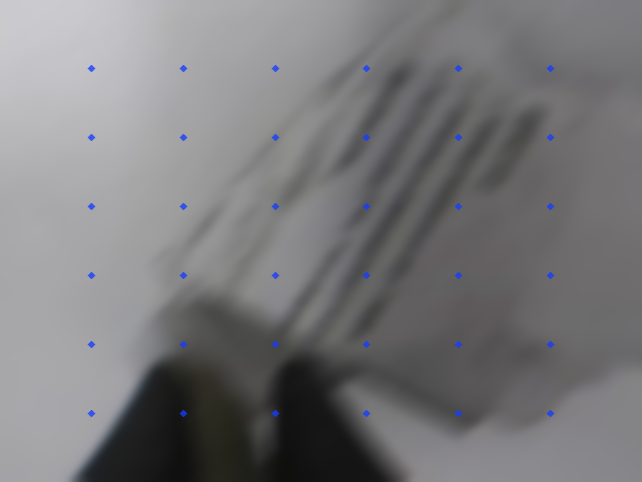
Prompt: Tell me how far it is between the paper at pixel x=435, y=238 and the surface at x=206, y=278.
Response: 3.0 cm

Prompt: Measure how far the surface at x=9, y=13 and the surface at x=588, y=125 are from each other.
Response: 7.8 cm

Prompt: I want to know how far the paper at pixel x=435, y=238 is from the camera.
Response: 11.1 cm

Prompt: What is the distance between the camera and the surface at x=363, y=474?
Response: 8.9 cm

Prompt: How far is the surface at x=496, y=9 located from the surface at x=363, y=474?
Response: 6.7 cm

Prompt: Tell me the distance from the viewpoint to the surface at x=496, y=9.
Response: 12.1 cm

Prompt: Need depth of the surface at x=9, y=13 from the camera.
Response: 11.4 cm

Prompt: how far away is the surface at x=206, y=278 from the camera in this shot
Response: 11.0 cm

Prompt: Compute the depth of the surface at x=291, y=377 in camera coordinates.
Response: 11.1 cm

